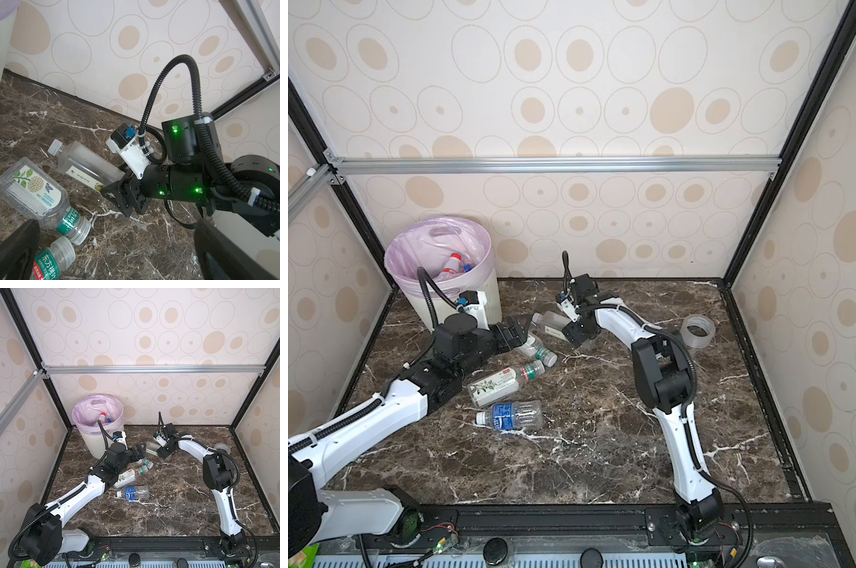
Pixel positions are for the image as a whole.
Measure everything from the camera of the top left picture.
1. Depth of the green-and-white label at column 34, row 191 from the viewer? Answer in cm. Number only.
21.5
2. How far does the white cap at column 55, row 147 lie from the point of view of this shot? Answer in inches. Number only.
11.2
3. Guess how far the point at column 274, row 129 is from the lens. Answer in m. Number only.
0.650
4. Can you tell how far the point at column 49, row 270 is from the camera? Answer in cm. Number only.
19.2
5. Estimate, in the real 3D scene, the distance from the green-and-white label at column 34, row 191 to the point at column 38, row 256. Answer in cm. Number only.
8.2
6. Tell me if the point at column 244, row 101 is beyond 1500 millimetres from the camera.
no
